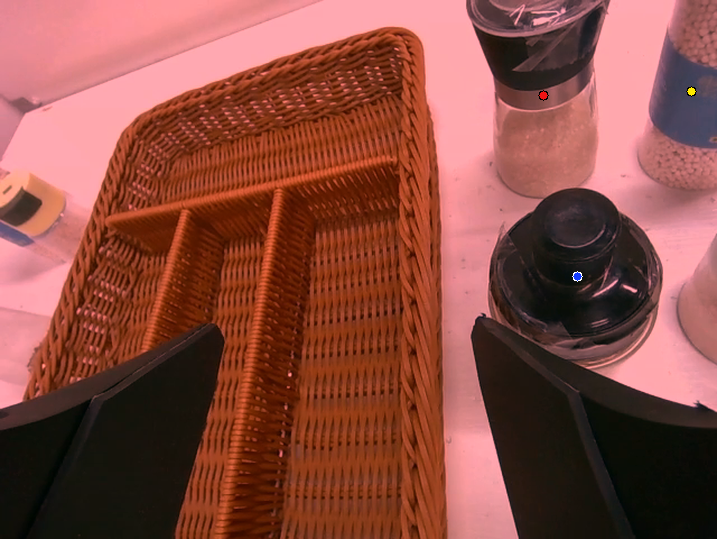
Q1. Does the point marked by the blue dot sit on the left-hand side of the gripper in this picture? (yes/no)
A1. No

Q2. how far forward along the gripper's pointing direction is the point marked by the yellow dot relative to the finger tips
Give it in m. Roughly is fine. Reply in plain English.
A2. Along the tool axis, the point marked by the yellow dot sits beyond the tool tip by 0.11 m.

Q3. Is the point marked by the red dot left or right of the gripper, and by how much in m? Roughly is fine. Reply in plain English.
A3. The off-center distance of the point marked by the red dot from the gripper centerline is 0.10 m right.

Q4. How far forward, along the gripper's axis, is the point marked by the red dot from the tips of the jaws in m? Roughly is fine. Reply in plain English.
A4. Along the gripper's pointing direction, the point marked by the red dot lies ahead of the fingertips by 0.12 m.

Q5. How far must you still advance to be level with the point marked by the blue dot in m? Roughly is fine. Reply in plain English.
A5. The axial distance from the jaws to the point marked by the blue dot is 0.01 m.

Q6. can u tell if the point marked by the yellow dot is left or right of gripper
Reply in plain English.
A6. In the photo, the point marked by the yellow dot is found to the right of the gripper.

